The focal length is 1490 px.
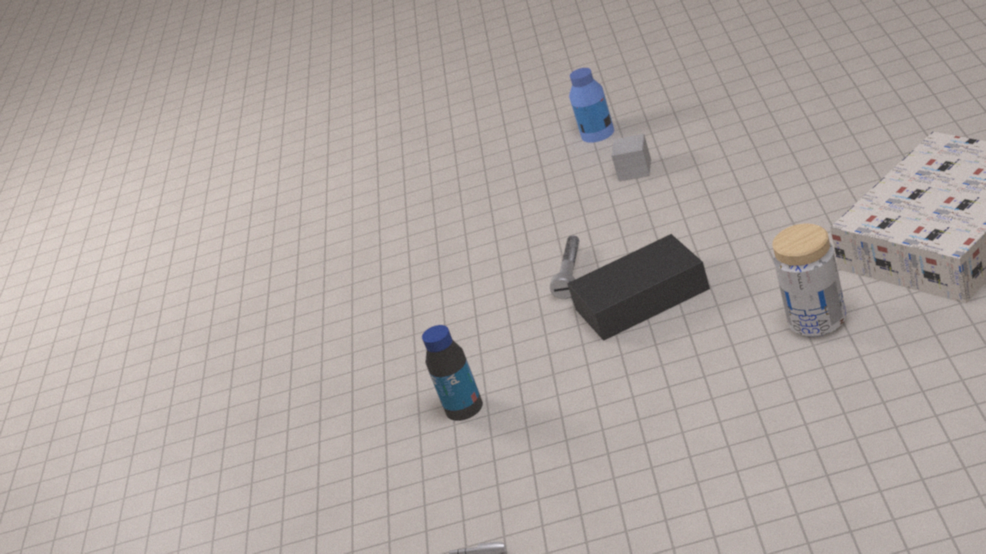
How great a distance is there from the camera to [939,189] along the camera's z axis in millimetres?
1597

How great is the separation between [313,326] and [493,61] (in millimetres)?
670

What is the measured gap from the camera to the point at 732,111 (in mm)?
1987

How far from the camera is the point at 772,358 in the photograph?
60.58 inches

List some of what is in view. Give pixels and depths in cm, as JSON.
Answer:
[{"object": "jar", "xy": [809, 280], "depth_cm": 150.1}, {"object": "box", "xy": [638, 286], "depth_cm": 164.5}]

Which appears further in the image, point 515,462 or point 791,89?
point 791,89

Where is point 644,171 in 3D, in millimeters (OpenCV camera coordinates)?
(194, -136, 1907)

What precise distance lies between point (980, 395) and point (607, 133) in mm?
754

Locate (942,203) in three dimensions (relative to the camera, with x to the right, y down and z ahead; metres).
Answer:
(0.475, -0.078, 1.575)

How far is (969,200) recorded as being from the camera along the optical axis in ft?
5.135

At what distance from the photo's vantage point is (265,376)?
178.8cm

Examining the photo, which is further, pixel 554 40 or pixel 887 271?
pixel 554 40

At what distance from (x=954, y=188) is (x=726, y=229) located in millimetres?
278

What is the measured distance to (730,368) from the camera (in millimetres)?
1546

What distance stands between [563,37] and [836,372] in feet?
3.261

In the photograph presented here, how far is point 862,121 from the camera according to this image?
73.63 inches

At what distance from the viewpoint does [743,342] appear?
62.02 inches

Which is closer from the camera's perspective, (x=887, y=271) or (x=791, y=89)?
(x=887, y=271)
